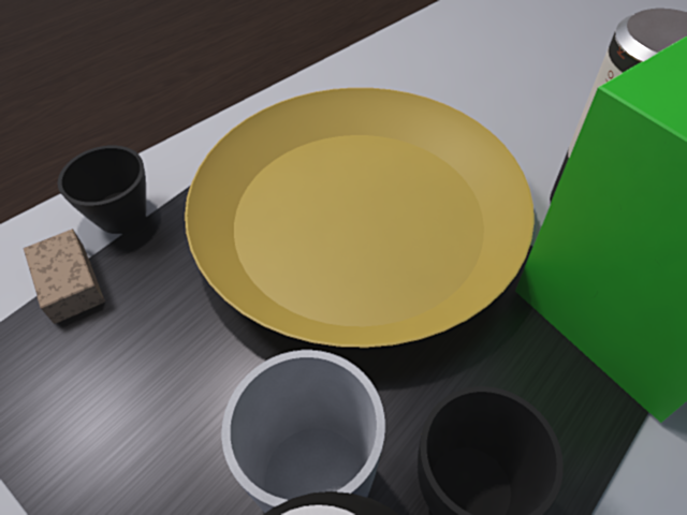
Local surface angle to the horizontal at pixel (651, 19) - 0 degrees
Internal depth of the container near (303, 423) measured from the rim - 0.073 meters
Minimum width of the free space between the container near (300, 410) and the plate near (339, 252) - 0.031 meters
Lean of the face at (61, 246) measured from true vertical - 90 degrees
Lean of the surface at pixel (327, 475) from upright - 90 degrees
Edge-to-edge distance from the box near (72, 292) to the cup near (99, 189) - 0.010 meters
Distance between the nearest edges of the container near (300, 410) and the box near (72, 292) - 0.142 meters
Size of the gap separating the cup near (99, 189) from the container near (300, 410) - 0.169 meters
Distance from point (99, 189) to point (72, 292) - 0.089 meters
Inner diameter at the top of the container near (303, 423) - 0.058 meters
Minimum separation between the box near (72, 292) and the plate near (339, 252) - 0.061 meters
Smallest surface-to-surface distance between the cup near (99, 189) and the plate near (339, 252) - 0.029 meters
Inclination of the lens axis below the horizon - 53 degrees
